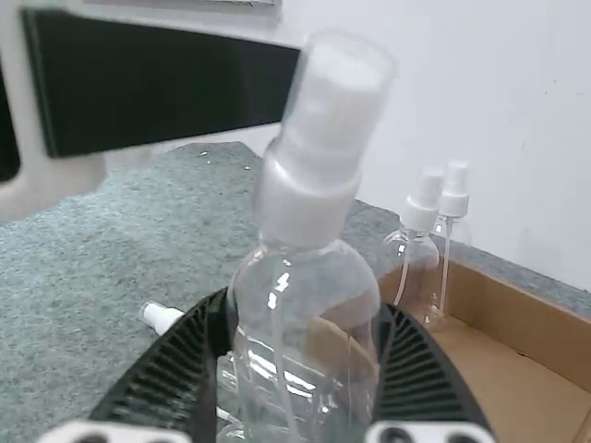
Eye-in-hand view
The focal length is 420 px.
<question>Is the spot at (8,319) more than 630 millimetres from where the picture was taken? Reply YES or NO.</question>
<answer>NO</answer>
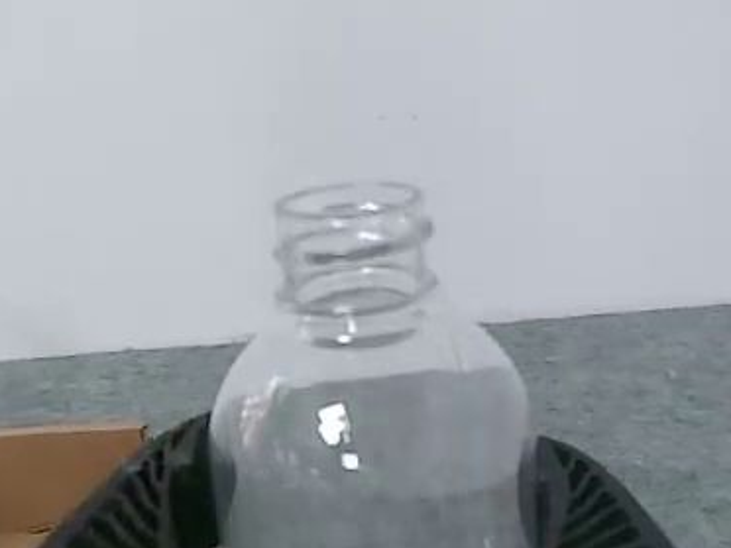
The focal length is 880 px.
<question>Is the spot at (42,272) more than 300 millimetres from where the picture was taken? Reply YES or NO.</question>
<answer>YES</answer>
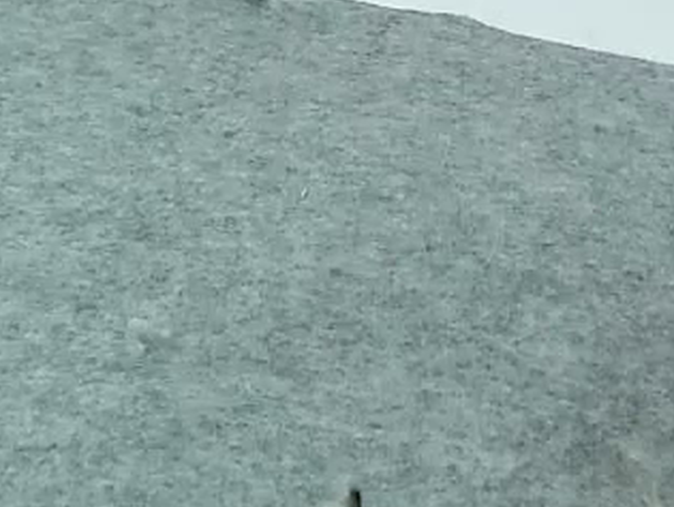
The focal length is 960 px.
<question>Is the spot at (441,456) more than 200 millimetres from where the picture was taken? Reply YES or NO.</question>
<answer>YES</answer>
